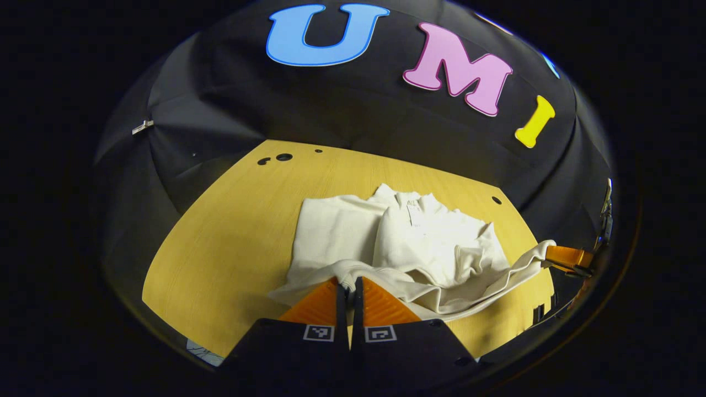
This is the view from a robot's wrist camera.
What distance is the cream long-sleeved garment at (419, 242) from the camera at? 31.4 centimetres
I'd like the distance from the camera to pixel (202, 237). 24.8 centimetres
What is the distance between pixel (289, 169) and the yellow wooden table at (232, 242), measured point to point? 29.0 centimetres
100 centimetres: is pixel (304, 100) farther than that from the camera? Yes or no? no
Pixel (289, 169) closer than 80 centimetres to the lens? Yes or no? yes
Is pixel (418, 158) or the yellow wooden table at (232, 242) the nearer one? the yellow wooden table at (232, 242)
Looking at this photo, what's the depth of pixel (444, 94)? 37.4 centimetres
